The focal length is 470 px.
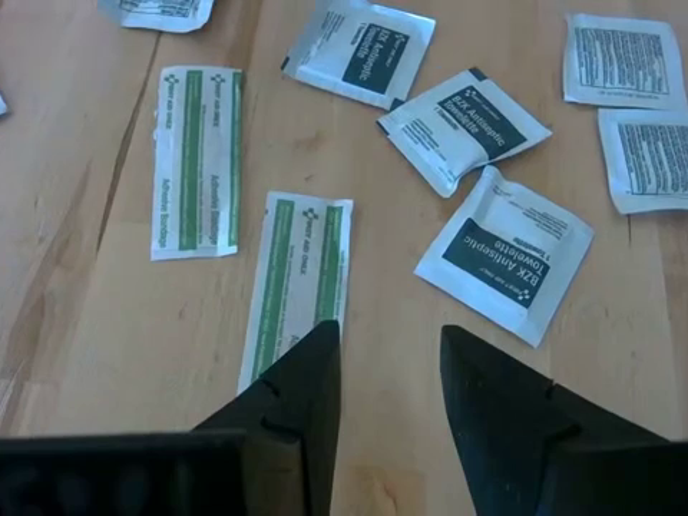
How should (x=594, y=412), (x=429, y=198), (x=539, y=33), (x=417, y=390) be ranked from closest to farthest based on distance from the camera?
(x=594, y=412) < (x=417, y=390) < (x=429, y=198) < (x=539, y=33)

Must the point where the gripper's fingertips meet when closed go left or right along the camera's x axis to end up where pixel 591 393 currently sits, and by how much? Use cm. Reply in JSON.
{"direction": "right", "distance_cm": 7.6}

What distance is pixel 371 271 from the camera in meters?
0.18

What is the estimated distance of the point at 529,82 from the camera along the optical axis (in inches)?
8.14

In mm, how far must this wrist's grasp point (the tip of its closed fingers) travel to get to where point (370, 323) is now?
62

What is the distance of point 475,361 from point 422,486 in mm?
90

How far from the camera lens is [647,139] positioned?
0.20 m

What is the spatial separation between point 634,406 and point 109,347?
0.19 m

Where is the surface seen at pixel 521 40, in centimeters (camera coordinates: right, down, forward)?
(8.3, -10.1, 21.4)

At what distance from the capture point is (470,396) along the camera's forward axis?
85 millimetres

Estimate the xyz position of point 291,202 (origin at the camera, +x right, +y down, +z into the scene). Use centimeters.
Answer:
(-2.1, -2.2, 18.7)

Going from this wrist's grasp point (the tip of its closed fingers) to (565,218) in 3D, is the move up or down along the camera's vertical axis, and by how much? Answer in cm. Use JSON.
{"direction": "up", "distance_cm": 3.6}

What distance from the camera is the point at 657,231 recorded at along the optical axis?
183 mm

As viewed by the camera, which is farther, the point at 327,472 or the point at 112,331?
the point at 112,331

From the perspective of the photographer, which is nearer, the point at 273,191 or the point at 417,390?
the point at 417,390

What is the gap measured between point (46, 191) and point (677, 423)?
0.834ft

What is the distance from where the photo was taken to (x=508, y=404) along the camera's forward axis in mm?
70

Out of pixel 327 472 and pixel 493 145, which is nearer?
pixel 327 472

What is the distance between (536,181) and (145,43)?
18.5 cm

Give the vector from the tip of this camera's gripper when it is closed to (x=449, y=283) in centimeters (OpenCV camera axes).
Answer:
(2.7, -1.0, 6.6)

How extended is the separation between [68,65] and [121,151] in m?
0.05

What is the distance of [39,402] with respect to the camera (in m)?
0.16

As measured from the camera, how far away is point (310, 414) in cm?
6.5

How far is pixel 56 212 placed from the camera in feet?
0.61

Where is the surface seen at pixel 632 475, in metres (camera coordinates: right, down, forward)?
(0.028, 0.021, 0.044)

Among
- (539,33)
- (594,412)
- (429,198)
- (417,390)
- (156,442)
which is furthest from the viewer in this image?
(539,33)

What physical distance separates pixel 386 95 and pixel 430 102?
0.064ft
